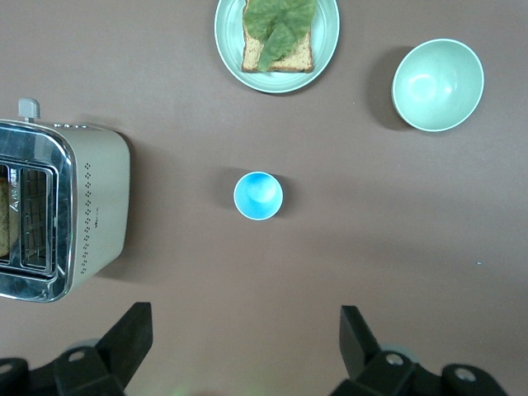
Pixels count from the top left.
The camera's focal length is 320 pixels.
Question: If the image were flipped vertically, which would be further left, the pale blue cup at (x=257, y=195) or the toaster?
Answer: the toaster

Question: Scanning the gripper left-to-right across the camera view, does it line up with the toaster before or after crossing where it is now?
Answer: before

